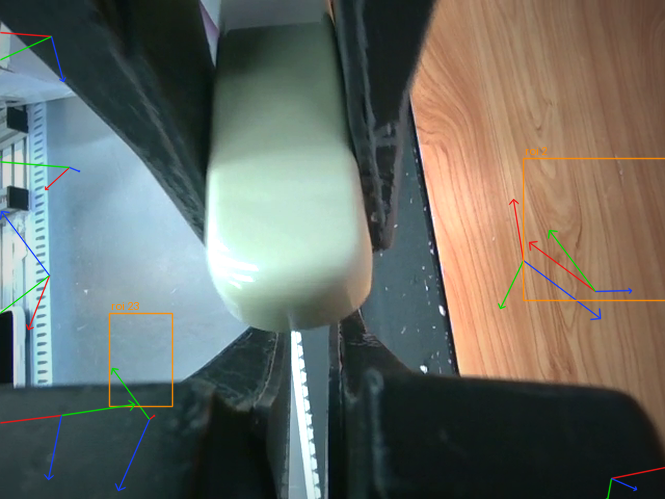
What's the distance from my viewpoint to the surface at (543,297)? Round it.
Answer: 29cm
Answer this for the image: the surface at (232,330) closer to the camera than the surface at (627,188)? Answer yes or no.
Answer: no
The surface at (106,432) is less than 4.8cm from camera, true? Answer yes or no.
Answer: yes
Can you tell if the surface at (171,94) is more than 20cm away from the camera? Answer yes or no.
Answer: no
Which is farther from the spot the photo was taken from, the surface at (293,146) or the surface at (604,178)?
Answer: the surface at (604,178)
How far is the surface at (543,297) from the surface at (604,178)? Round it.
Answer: 8cm
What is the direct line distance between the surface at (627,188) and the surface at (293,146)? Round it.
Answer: 28cm
